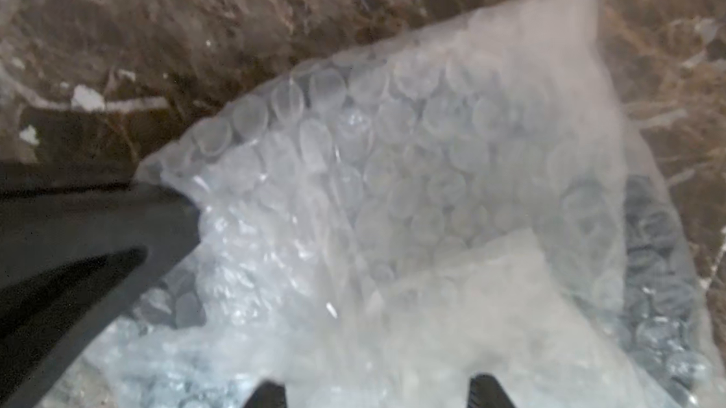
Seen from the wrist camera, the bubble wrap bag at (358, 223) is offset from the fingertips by 5 millimetres to the left.
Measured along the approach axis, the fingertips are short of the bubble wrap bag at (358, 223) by 28 millimetres.
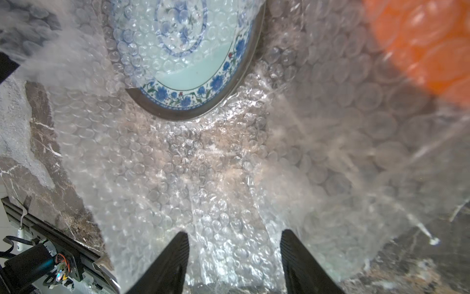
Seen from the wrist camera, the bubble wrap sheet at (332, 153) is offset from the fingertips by 69 millimetres to the right.
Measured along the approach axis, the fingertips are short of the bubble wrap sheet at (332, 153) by 40 millimetres.
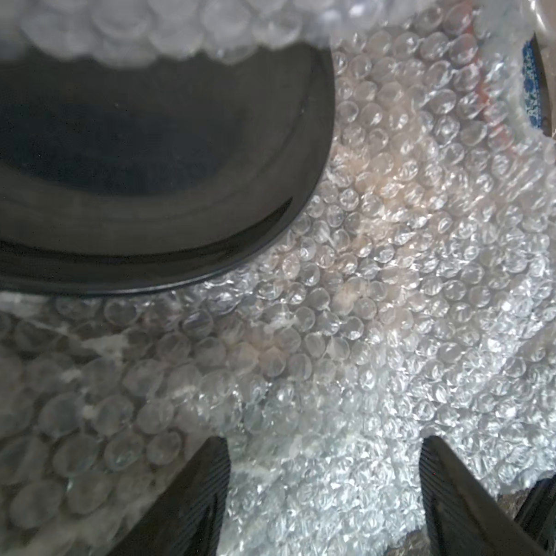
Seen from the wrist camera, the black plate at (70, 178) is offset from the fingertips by 66 millimetres to the left.
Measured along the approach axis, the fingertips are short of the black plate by 22 millimetres.
